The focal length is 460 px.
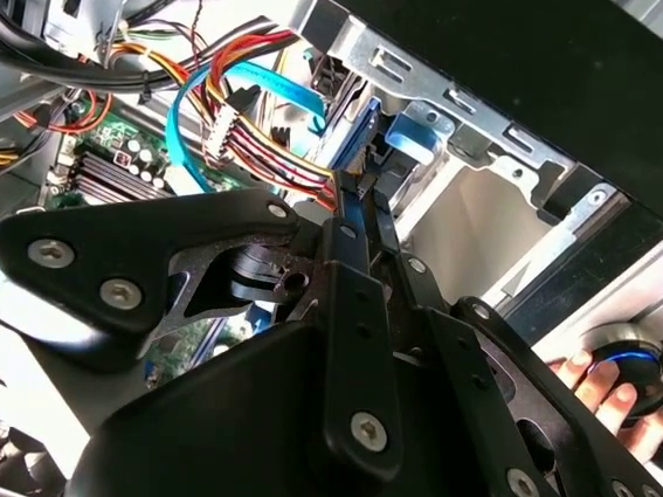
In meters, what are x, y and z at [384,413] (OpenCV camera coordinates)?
(0.008, 0.024, 0.069)

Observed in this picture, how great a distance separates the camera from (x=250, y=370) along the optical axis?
74mm

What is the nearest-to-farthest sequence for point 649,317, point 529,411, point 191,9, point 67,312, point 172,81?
point 67,312, point 529,411, point 172,81, point 191,9, point 649,317

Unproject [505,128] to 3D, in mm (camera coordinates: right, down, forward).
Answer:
(52, -36, 138)

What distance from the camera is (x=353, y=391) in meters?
0.070

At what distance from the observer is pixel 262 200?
11.4cm

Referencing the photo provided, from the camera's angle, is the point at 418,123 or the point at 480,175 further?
the point at 480,175

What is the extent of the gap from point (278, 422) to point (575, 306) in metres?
0.137

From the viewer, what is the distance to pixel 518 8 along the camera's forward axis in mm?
115

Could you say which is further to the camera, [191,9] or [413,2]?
[191,9]

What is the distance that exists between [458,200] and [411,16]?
7.54 inches

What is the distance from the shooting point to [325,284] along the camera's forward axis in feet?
0.315

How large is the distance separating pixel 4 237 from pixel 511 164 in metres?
0.142

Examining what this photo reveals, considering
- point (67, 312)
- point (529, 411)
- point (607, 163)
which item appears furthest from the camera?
point (607, 163)

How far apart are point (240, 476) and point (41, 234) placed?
0.164 ft

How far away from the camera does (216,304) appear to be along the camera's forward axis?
0.112 m

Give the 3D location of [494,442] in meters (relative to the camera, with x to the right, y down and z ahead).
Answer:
(0.026, 0.031, 0.074)

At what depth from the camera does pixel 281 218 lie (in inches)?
4.43

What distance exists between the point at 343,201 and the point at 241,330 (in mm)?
296

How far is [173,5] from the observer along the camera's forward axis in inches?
10.93

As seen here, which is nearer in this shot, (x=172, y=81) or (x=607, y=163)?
(x=607, y=163)

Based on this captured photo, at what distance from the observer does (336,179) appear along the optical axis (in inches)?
6.09

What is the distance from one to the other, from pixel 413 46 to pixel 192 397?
10.3cm
